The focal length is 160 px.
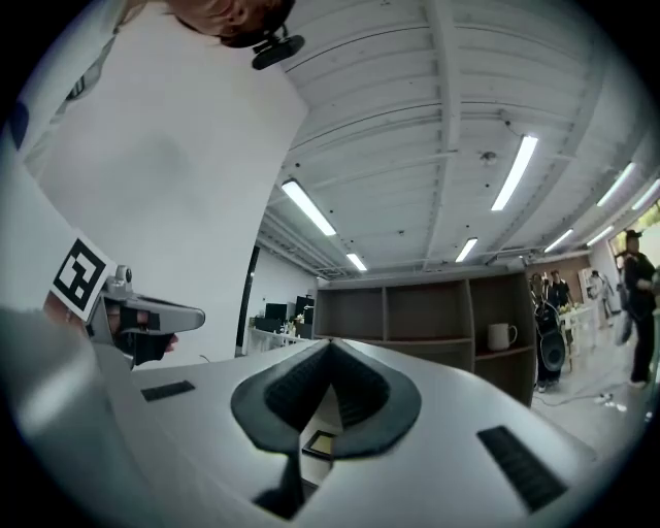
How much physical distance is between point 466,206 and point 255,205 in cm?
306.8

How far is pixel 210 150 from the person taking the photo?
41.3 centimetres

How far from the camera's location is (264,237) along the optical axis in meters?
3.600

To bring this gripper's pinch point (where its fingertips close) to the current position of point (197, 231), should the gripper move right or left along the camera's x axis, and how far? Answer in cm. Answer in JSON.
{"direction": "left", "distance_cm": 42.3}

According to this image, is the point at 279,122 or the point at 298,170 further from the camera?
the point at 298,170

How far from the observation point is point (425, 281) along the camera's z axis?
0.533 m

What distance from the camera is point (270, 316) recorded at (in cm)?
322.3

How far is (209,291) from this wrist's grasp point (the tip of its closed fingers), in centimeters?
51.2

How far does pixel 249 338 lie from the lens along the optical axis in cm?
320.0

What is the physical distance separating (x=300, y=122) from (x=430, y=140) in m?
1.426

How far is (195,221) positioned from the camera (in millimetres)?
395

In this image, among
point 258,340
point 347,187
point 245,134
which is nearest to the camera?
point 245,134

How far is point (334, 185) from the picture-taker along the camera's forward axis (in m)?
2.140

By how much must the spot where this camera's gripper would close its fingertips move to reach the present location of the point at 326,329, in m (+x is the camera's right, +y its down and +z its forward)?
(-0.021, 0.284, 0.645)

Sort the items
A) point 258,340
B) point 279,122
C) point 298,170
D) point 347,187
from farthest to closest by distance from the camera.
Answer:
point 258,340 > point 347,187 > point 298,170 > point 279,122

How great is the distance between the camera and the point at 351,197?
2.360 metres

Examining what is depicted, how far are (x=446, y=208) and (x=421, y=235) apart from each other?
95.9 cm

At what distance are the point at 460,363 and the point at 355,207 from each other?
8.259ft

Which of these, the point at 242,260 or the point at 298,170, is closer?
the point at 242,260

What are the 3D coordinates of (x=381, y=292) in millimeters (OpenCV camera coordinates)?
(236, 141, 721)

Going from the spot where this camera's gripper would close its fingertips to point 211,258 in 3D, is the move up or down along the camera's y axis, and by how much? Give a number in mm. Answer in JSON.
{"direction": "up", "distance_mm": 69}

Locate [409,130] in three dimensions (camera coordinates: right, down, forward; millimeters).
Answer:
(839, -1428, 1269)

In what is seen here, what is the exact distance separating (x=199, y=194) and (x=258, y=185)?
29.8 cm

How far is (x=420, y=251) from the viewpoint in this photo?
3.749 metres

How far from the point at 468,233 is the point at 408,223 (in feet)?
4.784

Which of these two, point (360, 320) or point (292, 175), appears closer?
point (360, 320)

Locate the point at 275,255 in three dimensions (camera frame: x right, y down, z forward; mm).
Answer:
(-1539, -212, 4125)
